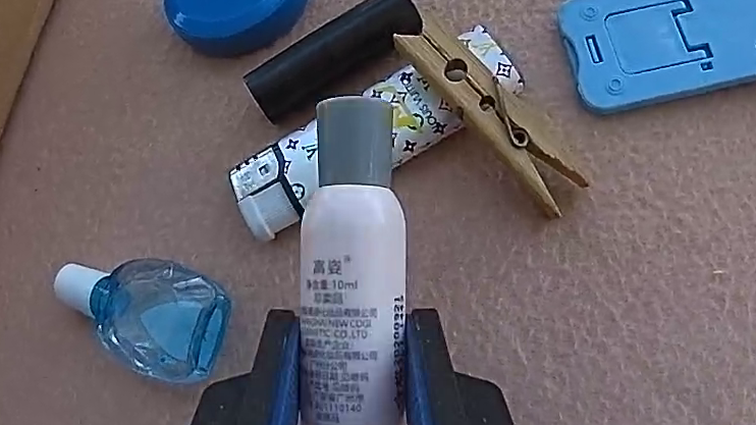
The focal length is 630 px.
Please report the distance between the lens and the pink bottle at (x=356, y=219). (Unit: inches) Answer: Estimated at 4.4 in.
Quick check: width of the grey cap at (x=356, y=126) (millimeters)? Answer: My estimate is 14 mm.
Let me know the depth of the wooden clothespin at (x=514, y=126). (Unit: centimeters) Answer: Roughly 14.7 cm from the viewpoint.
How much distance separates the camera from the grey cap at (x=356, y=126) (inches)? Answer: 4.8 in from the camera.
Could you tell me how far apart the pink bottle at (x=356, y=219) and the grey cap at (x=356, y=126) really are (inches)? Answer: It's about 0.8 in.
